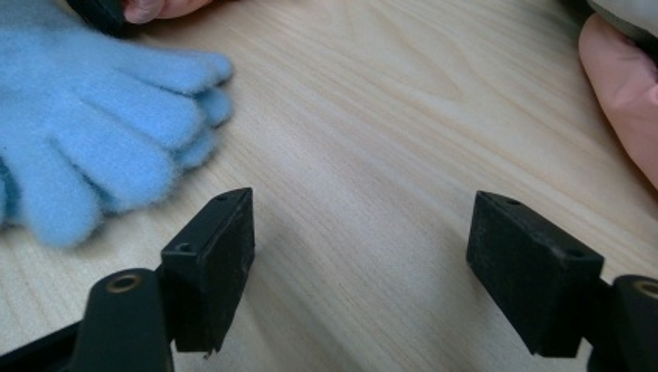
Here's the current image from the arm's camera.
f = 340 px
point x=410, y=231 z-depth	4.3 inches
nearer of point x=542, y=110 and point x=449, y=19	Point x=542, y=110
lens-to-point x=581, y=183 distance	4.7 inches
depth reading for point x=422, y=196	4.6 inches
3D dist point x=449, y=19 to point x=542, y=110	2.5 inches
point x=579, y=24 observed depth	6.3 inches
point x=75, y=95 distance from viewpoint	4.3 inches
